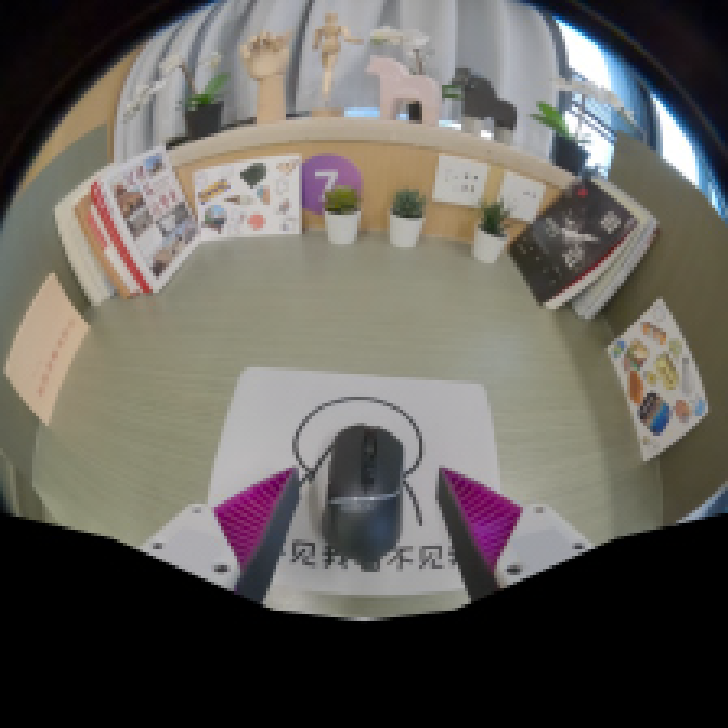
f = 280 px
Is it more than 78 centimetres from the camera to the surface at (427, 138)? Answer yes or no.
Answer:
no
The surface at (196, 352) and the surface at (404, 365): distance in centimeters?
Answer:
24.0
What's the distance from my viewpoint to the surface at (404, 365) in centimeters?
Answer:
29.6
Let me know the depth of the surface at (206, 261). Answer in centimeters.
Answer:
40.4
